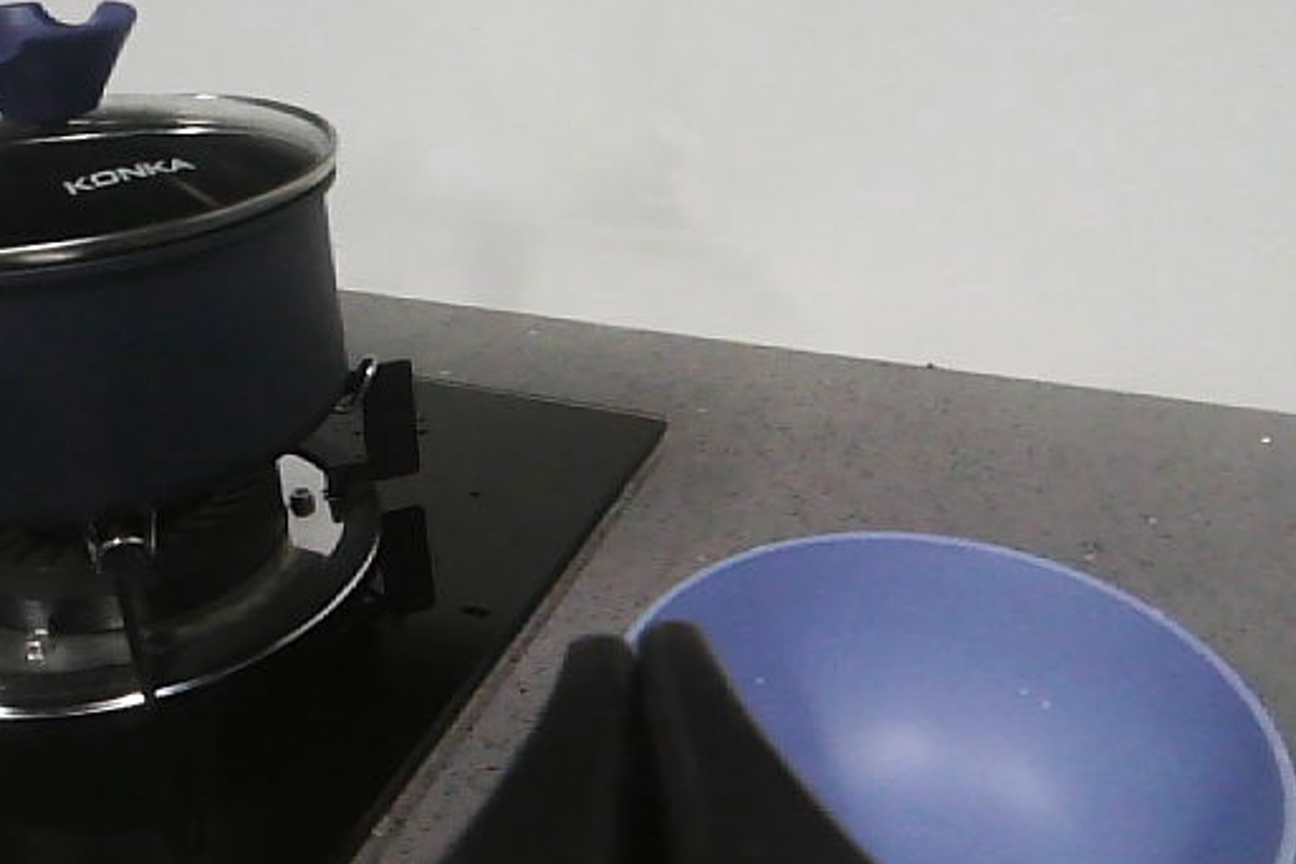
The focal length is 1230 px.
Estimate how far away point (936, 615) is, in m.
0.346
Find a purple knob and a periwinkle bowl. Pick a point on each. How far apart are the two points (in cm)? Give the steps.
Purple knob: at (39, 69), depth: about 38.4 cm
Periwinkle bowl: at (1032, 751), depth: about 33.4 cm
Gap in the image plane: about 35.0 cm
Depth gap = 38.4 - 33.4 = 5.0 cm
Straight-line distance = sqrt(gap in the image plane^2 + depth gap^2) = sqrt(35.0^2 + 5.0^2) = 35.4 cm
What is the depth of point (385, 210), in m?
0.688
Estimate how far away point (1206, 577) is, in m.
0.451
